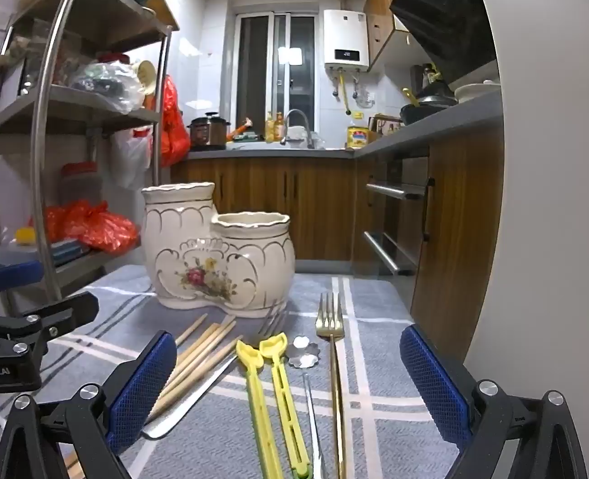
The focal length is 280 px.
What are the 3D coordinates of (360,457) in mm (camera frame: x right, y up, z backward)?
(38, -120, -117)

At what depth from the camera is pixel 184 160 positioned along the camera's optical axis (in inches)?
66.42

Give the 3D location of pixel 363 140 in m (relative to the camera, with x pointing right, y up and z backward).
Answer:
(0.498, 0.716, -1.890)

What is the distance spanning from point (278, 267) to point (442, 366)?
203 mm

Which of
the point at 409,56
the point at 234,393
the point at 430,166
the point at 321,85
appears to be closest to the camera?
the point at 234,393

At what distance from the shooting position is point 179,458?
4.31 inches

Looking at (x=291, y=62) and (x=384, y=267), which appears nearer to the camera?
(x=384, y=267)

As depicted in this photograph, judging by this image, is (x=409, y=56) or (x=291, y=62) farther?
(x=291, y=62)

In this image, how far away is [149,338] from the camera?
226 mm

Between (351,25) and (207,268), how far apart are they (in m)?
2.371

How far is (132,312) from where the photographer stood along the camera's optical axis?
0.268m

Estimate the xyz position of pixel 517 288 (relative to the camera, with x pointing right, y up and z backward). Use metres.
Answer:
(0.188, -0.038, -0.177)

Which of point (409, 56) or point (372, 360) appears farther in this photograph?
point (409, 56)

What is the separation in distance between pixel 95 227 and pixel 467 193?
89.9 centimetres

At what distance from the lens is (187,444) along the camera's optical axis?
12.1cm

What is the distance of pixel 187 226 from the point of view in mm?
264

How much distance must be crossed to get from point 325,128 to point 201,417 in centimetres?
225.6

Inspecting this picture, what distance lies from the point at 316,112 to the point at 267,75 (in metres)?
0.590

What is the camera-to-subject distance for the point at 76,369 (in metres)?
0.161

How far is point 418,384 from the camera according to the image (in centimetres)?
8.8

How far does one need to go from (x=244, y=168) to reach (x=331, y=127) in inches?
34.68

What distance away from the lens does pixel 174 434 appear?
0.416ft

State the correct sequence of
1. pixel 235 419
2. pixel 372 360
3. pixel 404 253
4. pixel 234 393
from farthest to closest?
pixel 404 253 > pixel 372 360 > pixel 234 393 > pixel 235 419
